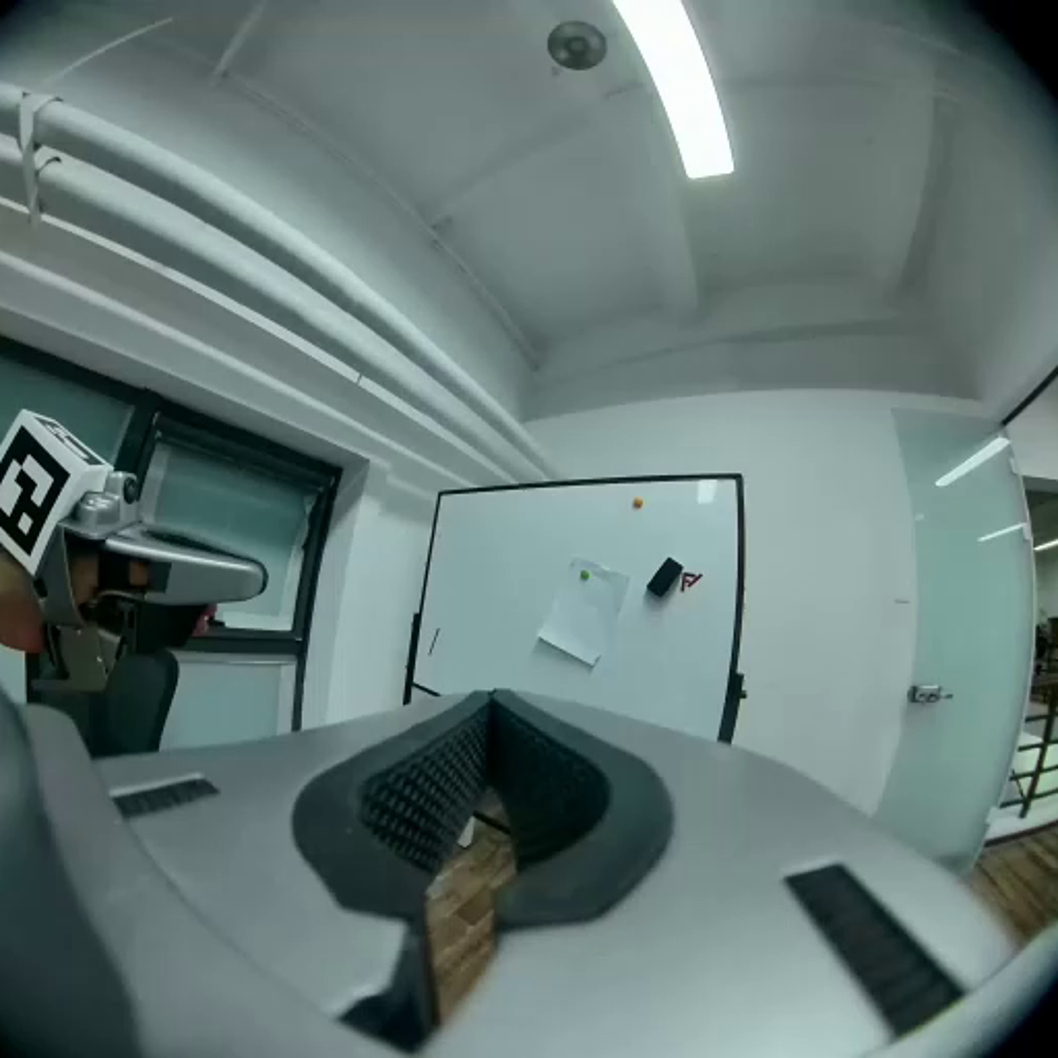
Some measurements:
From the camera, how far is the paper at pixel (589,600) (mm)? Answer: 966 millimetres.
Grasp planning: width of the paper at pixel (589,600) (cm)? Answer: 22.0 centimetres.
